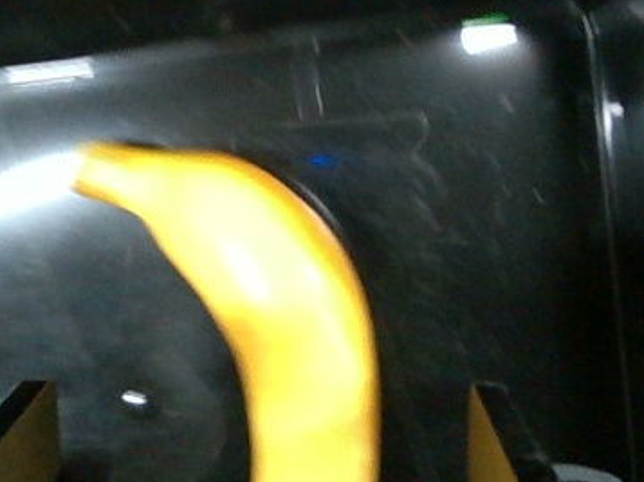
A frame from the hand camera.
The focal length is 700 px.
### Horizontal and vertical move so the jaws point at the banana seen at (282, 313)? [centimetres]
right: 0.4, up: 2.0

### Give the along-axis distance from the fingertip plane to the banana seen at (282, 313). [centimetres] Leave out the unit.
1.9

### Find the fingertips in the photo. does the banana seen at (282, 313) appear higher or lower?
higher

